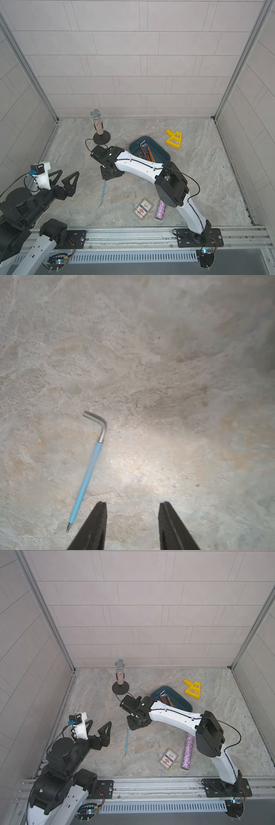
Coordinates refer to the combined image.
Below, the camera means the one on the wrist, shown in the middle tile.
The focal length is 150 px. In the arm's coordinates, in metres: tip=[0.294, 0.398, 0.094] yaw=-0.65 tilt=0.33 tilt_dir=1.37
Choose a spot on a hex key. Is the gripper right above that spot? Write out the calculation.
Hex key: at (90, 466)
Going straight down, the gripper lands at: (144, 456)
Error right in the image ≈ -0.061 m
Error up in the image ≈ -0.015 m
Image right, in the arm's axes = (cos(yaw), sin(yaw)) = (cos(-0.65), sin(-0.65)) = (0.796, -0.605)
Image up, in the arm's axes = (-sin(yaw), cos(yaw)) = (0.605, 0.796)
Move = error right × image right + error up × image up = -0.061 × (0.796, -0.605) + (-0.015) × (0.605, 0.796) = (-0.058, 0.025) m
Target = tip + move = (0.294, 0.398) + (-0.058, 0.025) = (0.236, 0.423) m
Length of the move = √((-0.058)² + 0.025²) = 0.063 m
Lined up (within 0.02 m)? 0.063 ≥ 0.02, so no
